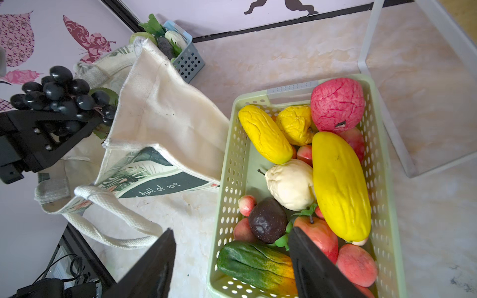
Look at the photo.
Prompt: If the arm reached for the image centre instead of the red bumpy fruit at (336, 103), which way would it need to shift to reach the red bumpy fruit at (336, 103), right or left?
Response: Right.

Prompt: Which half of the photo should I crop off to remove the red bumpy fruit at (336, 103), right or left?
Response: Right.

